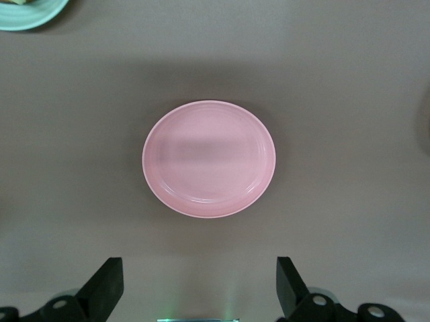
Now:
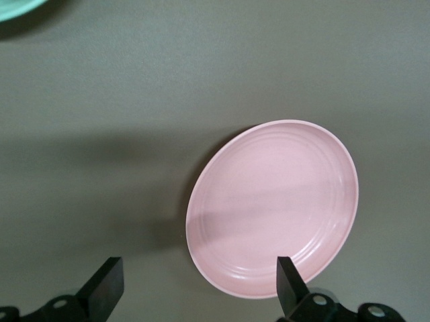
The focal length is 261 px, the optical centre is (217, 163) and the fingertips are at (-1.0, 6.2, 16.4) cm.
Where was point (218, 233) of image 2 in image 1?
[169, 164]
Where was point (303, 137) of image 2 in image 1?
[236, 113]
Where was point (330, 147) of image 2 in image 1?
[257, 125]
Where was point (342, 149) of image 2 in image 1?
[264, 128]
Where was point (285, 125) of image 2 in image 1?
[221, 104]
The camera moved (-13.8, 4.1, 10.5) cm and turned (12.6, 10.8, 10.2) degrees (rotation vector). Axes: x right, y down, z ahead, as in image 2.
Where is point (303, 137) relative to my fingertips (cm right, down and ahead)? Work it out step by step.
Match in image 1: (236, 113)
Lens distortion: small
Corrected for the turn = (236, 113) rotated by (-12.6, -10.8, -10.2) degrees = (183, 173)
Shift in x = 183 - 303 = -120 px
Pixels from centre = 183 - 217 = -34 px
Depth = (focal length × move right - pixels from centre × move ahead) / shift = (261 × (-13.8) - (-34) × 10.5) / (-120) = (-3601.8 - (-357)) / (-120) = -3244.8 / (-120) = 27.0 cm
Right of the camera ≈ 9.0 cm
Down from the camera ≈ -2.8 cm
From the fingertips = (right, down, depth) - fingertips = (9.0, -2.8, 27.0) - (-1.0, 6.2, 16.4) = (10.0, -9.0, 10.6) cm
If I closed now, would that point be between the fingertips? no
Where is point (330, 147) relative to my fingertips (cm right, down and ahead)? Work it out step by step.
Match in image 1: (257, 125)
Lens distortion: small
Corrected for the turn = (257, 125) rotated by (-12.6, -10.8, -10.2) degrees = (205, 181)
Shift in x = 205 - 330 = -125 px
Pixels from centre = 205 - 217 = -12 px
Depth = (focal length × move right - pixels from centre × move ahead) / shift = (261 × (-13.8) - (-12) × 10.5) / (-125) = (-3601.8 - (-126)) / (-125) = -3475.8 / (-125) = 27.8 cm
Right of the camera ≈ 12.2 cm
Down from the camera ≈ -1.8 cm
From the fingertips = (right, down, depth) - fingertips = (12.2, -1.8, 27.8) - (-1.0, 6.2, 16.4) = (13.2, -8.0, 11.4) cm
If I closed now, would that point be between the fingertips? no
